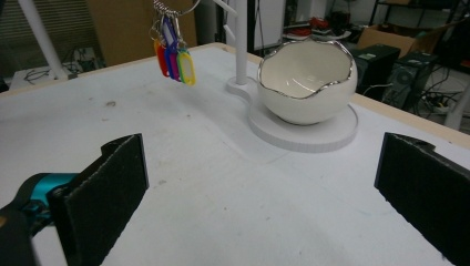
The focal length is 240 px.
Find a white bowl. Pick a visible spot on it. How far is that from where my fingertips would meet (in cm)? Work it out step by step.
Where the fingertips would meet: at (253, 146), depth ≈ 11.2 cm
White bowl: at (307, 71), depth ≈ 37.2 cm
Ahead = object depth − fingertip depth = 37.2 − 11.2 = 26.0 cm
Right of the fingertips ≈ 10.4 cm
Down from the fingertips ≈ -10.1 cm
Straight-line distance = √(ahead² + right² + down²) = √(26.0² + 10.4² + (-10.1)²) = 29.8 cm
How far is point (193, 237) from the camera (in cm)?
22.0
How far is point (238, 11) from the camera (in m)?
0.385
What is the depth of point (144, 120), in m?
0.391
